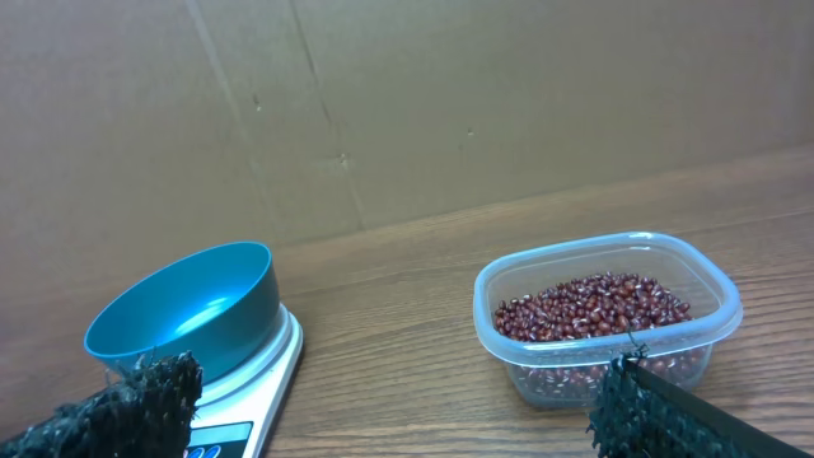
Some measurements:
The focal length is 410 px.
**Question:** To move the blue bowl at pixel (201, 307) farther from the middle of the picture, which way would it have to go, left or right?
**Answer:** left

**Question:** Would the centre of the photo get closer to the blue bowl at pixel (201, 307) if the blue bowl at pixel (201, 307) were nudged slightly leftward?
**Answer:** no

